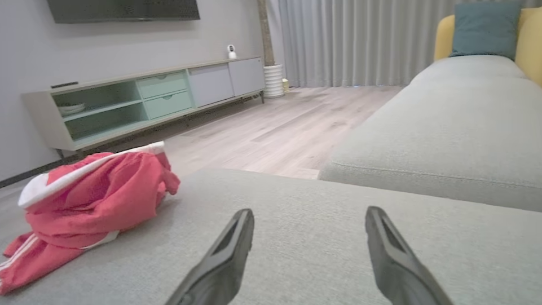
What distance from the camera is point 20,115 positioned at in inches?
75.55

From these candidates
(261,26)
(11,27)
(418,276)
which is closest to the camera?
(418,276)

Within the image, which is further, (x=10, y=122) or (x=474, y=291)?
(x=10, y=122)

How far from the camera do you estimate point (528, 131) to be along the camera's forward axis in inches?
20.26

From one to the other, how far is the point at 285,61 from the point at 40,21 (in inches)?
108.27

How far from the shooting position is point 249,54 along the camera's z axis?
3599 mm

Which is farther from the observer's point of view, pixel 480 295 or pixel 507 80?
pixel 507 80

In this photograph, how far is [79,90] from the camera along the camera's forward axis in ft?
6.72

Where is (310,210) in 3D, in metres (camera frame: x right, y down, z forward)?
(0.050, 0.073, 0.346)

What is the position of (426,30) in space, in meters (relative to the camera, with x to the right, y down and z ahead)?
(1.709, -1.355, 3.077)

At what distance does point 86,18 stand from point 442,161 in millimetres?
2420

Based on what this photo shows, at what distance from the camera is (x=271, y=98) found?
356.7 centimetres

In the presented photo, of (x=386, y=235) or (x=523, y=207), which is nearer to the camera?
(x=386, y=235)

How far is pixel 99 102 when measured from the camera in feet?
7.05

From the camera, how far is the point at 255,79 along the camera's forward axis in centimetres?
317.0

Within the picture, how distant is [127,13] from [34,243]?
7.868 feet

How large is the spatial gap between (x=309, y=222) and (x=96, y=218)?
0.24m

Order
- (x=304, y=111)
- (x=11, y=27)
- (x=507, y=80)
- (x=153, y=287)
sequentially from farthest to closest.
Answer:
(x=304, y=111) > (x=11, y=27) > (x=507, y=80) > (x=153, y=287)

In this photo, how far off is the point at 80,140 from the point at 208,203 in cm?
189.5

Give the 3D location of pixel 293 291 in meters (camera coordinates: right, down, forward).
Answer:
(0.018, 0.117, 0.221)

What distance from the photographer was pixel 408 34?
3190mm

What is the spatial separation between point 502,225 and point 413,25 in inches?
138.29

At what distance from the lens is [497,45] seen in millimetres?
1988
